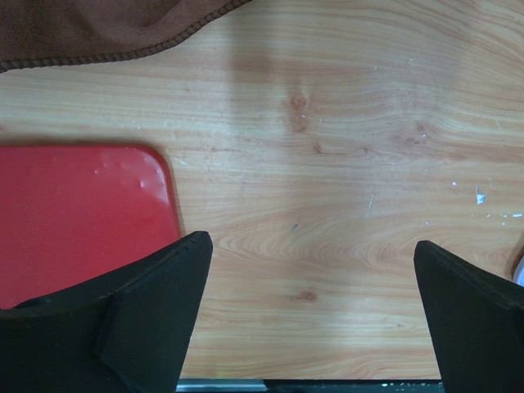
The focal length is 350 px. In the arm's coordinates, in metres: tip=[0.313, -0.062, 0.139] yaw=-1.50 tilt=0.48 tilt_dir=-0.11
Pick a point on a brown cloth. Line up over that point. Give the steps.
Brown cloth: pixel (19, 33)
Spot straight below the gripper: (299, 157)
Error right in the picture ≈ -0.157 m
Error up in the picture ≈ 0.083 m
Picture right, in the arm's axes = (cos(yaw), sin(yaw)) = (cos(-1.50), sin(-1.50)) = (0.071, -0.997)
Picture up, in the arm's axes = (-sin(yaw), cos(yaw)) = (0.997, 0.071)
Move = error right × picture right + error up × picture up = -0.157 × (0.071, -0.997) + 0.083 × (0.997, 0.071) = (0.072, 0.162) m
Goal = tip + move = (0.313, -0.062) + (0.072, 0.162) = (0.385, 0.100) m
Length of the move = √(0.072² + 0.162²) = 0.177 m
Already lined up (within 0.02 m)? 0.177 ≥ 0.02, so no
